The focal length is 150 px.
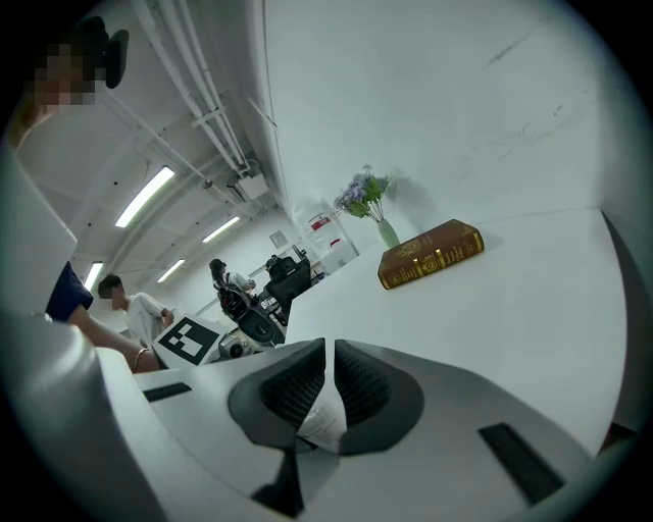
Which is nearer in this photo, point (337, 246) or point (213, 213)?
point (337, 246)

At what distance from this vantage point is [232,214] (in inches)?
163.79

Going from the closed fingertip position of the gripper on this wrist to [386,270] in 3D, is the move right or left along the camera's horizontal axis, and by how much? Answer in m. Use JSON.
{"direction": "right", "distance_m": 0.138}

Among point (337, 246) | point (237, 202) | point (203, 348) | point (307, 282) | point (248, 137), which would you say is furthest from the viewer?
point (237, 202)

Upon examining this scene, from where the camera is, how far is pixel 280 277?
147.3 centimetres

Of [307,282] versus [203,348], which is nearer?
[203,348]

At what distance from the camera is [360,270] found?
0.61 meters

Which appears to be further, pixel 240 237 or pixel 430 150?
pixel 240 237

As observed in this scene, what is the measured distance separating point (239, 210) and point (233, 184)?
163.7 centimetres

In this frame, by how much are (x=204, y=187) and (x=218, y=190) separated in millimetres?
480

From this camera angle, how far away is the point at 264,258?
458.5 cm

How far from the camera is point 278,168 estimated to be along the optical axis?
2.22 metres

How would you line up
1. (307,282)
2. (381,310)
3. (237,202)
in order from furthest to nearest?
1. (237,202)
2. (307,282)
3. (381,310)

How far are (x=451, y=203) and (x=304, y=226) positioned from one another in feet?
3.85

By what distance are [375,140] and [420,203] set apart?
28.7 cm

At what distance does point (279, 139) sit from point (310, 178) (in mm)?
654

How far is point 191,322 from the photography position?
14.9 cm

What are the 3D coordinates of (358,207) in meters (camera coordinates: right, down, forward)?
(0.117, -0.202, 0.550)

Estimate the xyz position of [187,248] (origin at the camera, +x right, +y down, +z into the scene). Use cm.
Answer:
(-418.1, -40.1, 367.7)

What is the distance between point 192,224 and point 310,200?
160.97 inches

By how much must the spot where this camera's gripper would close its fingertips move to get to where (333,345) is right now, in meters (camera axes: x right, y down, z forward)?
(0.019, 0.109, 0.170)

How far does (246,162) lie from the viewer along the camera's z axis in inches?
87.65

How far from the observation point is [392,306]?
11.09 inches

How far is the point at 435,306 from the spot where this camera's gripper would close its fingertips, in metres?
0.20

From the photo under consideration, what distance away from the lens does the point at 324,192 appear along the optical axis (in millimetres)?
1203

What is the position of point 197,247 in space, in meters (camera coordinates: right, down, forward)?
(-4.031, -0.448, 3.966)

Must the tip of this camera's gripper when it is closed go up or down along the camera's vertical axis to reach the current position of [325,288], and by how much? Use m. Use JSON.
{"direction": "down", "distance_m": 0.065}
